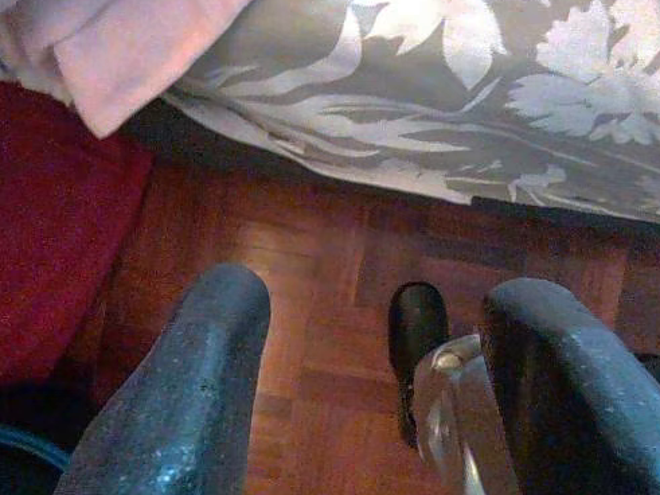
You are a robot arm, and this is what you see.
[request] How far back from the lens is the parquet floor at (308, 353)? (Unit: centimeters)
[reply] 67
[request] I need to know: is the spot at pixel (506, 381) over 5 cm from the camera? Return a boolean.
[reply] true
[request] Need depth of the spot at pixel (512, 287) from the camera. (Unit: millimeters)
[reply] 96
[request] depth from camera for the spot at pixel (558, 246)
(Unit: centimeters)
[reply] 67
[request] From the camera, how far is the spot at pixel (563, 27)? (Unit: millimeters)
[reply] 267
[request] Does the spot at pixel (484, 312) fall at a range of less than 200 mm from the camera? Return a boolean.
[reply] true
